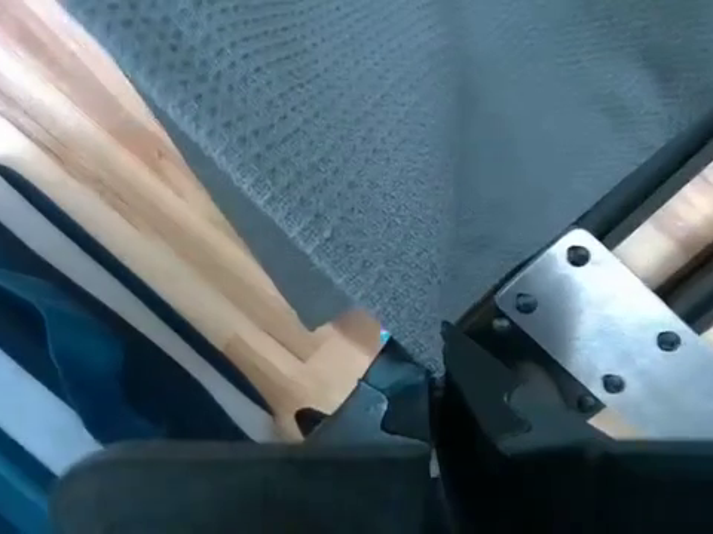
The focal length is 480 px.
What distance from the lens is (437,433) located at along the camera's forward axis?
0.288 feet

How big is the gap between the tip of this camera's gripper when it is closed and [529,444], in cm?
5.3

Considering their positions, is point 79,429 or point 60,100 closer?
point 79,429

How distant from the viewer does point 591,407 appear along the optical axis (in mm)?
219

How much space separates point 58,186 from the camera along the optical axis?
0.283 m

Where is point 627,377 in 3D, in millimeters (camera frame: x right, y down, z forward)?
(125, 51, 214)

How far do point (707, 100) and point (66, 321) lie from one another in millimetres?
268

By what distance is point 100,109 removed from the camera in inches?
10.36

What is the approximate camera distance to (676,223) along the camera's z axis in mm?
207

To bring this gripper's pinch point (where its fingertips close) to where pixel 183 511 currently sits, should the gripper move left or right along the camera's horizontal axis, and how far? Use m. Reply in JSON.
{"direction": "left", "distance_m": 0.028}

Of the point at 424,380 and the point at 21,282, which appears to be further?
the point at 21,282

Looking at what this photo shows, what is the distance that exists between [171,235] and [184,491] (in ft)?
0.856

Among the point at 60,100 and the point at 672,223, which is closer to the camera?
the point at 672,223

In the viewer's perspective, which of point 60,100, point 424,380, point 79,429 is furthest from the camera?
point 60,100

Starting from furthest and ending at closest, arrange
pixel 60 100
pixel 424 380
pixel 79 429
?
pixel 60 100 > pixel 79 429 > pixel 424 380

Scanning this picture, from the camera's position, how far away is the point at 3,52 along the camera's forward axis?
267mm

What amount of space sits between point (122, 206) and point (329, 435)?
26.0 cm

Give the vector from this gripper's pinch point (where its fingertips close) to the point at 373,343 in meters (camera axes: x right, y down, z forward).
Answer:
(-0.006, 0.025, 0.158)

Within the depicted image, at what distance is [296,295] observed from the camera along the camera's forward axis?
26.9cm

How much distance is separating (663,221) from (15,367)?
0.272 metres

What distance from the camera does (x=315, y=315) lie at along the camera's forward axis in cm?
27.0

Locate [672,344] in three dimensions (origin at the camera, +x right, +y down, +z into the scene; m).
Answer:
(0.143, 0.035, 0.209)

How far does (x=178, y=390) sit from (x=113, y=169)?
0.421 ft

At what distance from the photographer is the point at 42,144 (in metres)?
0.278

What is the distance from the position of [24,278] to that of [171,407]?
0.085 metres

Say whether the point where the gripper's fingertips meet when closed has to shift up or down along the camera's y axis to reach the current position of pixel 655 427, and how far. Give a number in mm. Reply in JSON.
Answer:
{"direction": "down", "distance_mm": 58}

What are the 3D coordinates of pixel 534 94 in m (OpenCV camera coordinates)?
(0.074, -0.072, 0.195)
